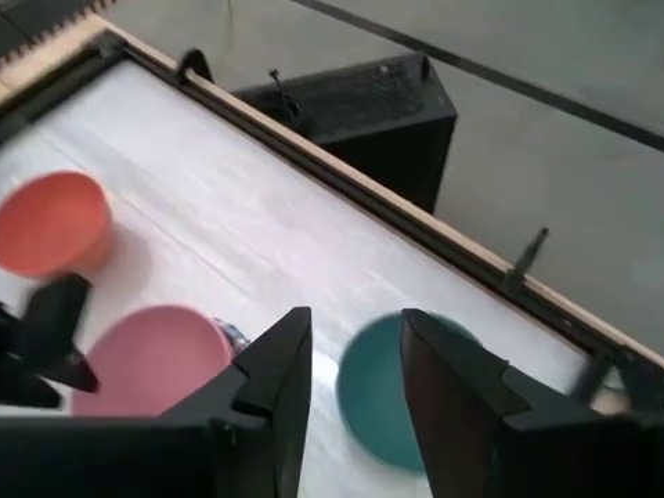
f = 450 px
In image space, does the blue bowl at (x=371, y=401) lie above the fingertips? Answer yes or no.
no
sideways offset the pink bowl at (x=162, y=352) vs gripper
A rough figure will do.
left: 0.15 m
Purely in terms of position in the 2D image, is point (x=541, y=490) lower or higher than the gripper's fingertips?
lower
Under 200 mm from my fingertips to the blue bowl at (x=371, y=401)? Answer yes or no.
no
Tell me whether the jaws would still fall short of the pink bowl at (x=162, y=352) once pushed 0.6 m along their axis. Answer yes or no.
no
